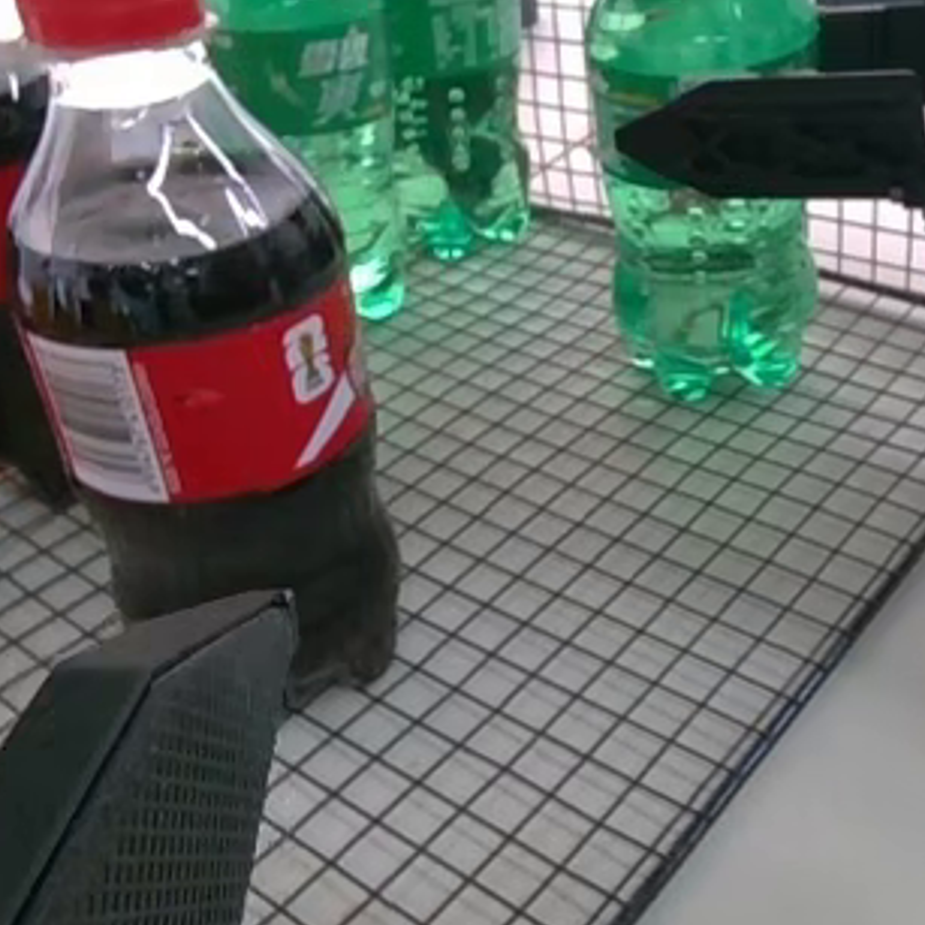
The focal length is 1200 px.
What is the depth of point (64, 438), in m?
0.23
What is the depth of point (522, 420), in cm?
36.2
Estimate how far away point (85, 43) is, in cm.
19.8
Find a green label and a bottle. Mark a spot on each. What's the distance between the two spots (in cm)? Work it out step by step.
Green label: at (305, 85), depth ≈ 34.9 cm
Bottle: at (185, 311), depth ≈ 20.8 cm
Difference across the image ≈ 9.2 cm
Depth difference = 34.9 − 20.8 = 14.1 cm
Distance = √(difference across the image² + depth difference²) = √(9.2² + 14.1²) = 16.8 cm
